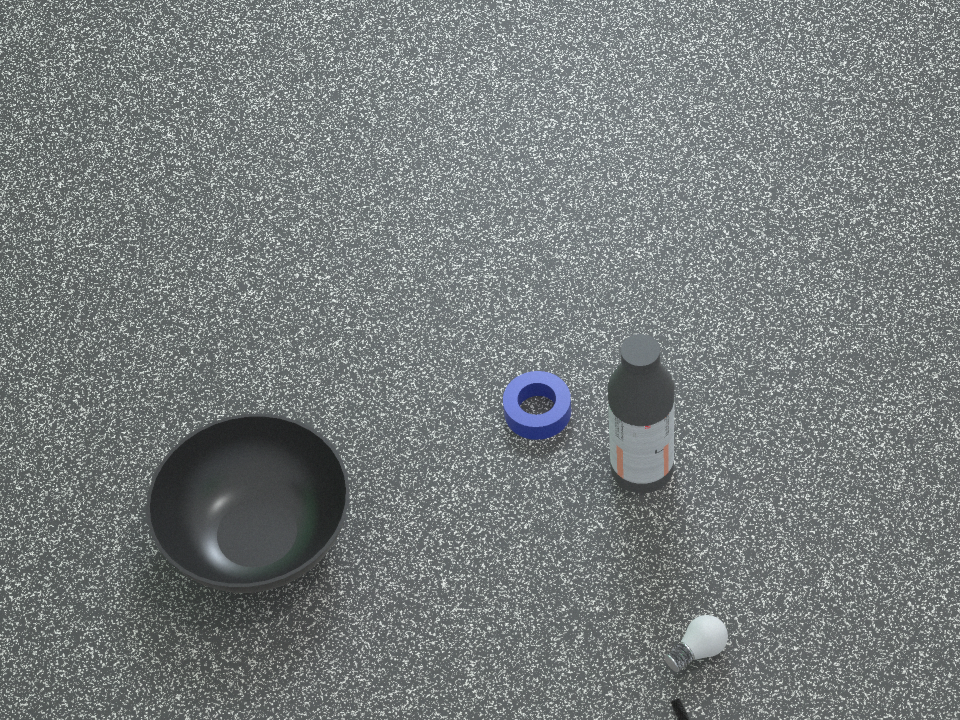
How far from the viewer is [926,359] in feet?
6.636

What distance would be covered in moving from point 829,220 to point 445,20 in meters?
0.425

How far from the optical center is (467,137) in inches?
86.43

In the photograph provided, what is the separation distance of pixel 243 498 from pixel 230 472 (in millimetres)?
24

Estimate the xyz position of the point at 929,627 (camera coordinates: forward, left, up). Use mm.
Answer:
(1877, -348, -207)

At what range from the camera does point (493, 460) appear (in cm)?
199.2

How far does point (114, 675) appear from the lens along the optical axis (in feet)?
6.225

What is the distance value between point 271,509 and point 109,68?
0.527 m

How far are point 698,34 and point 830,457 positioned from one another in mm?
479

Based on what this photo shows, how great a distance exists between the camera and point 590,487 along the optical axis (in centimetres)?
197.0

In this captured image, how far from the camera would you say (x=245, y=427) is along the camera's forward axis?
6.466 feet

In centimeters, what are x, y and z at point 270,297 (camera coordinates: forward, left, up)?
(210.4, 18.2, 5.4)

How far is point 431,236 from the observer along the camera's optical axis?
2132 millimetres

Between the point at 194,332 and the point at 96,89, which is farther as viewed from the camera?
the point at 96,89

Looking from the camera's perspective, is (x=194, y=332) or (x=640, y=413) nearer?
(x=640, y=413)

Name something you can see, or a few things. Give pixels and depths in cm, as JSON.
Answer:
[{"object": "bulb", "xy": [698, 642], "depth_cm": 185.2}]

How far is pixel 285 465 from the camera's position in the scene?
1.979 meters
